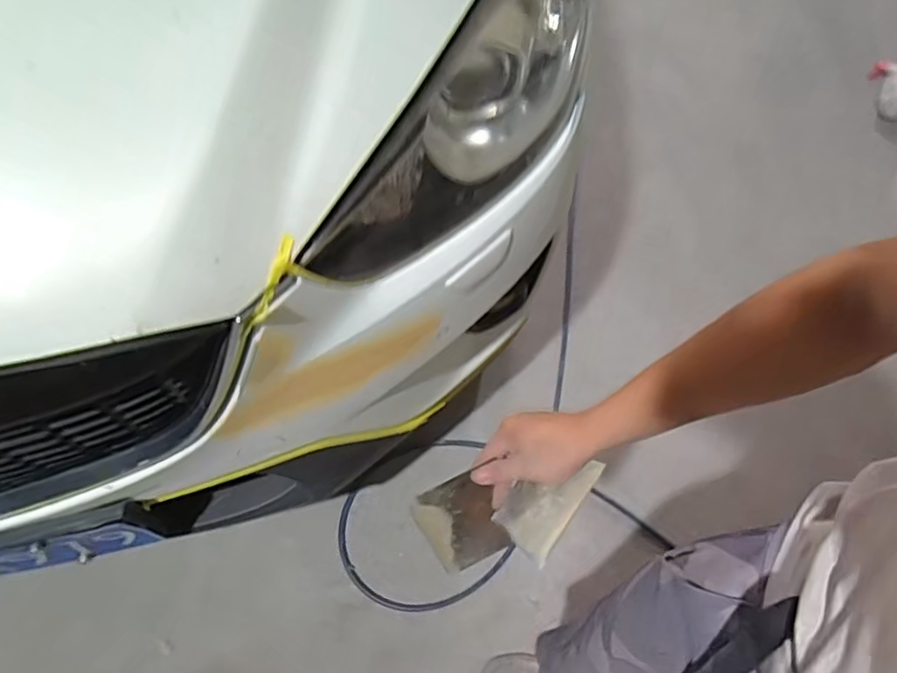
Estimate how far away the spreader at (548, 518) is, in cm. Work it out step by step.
Edges: (597, 460), (532, 560)
True size ≈ 11.3 cm
Apparent size = √((597 - 532)² + (560 - 460)²) = 119 px
Focal length ≈ 600 px
Distance = focal length × true size / apparent size = 600 × 11.3 / 119 = 57.0 cm
